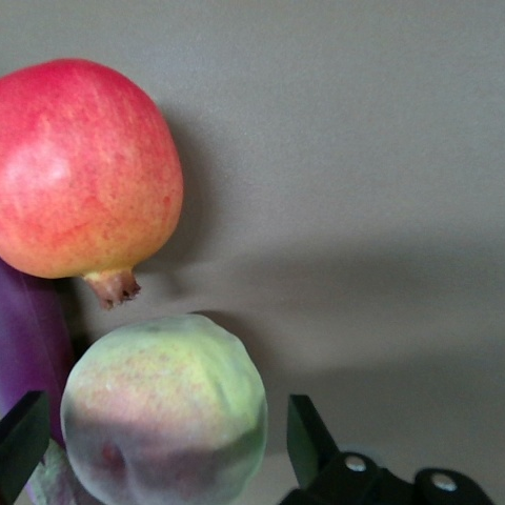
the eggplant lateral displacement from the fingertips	left by 2.5 inches
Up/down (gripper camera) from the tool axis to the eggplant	up
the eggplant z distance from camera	6.5 inches
